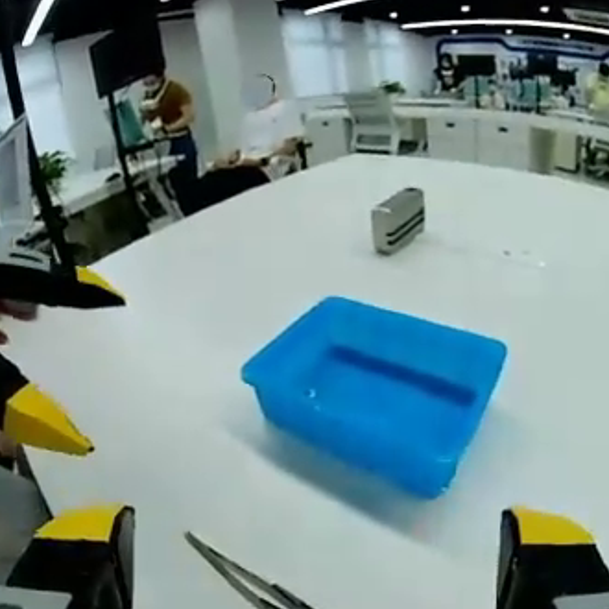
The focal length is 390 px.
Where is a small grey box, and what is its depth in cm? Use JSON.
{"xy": [395, 220], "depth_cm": 51.9}
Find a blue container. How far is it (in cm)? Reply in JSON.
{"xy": [388, 388], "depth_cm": 32.0}
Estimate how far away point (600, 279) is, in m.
0.418
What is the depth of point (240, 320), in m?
0.447
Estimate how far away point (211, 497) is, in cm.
25.5
